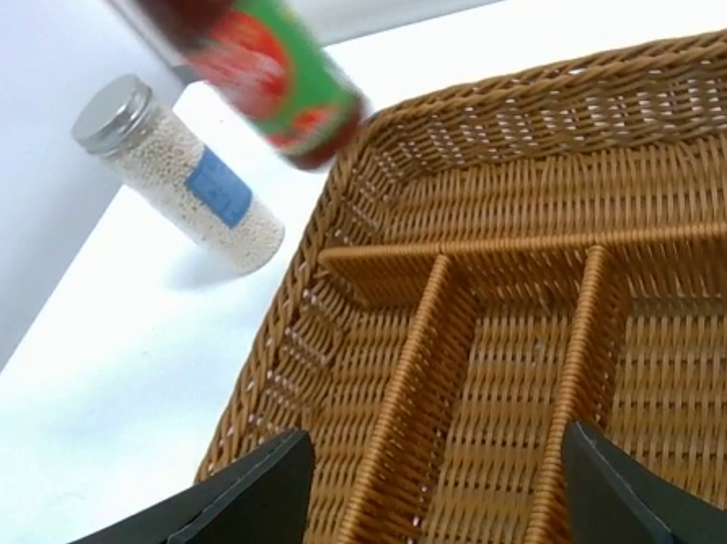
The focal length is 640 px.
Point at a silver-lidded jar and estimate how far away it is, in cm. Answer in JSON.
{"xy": [123, 127], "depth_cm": 40.1}
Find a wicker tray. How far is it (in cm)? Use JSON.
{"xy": [612, 238], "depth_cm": 28.8}
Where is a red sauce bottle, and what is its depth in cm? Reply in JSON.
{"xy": [217, 10], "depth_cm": 26.2}
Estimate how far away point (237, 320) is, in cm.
48.7
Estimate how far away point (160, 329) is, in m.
0.528
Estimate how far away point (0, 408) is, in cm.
58.4
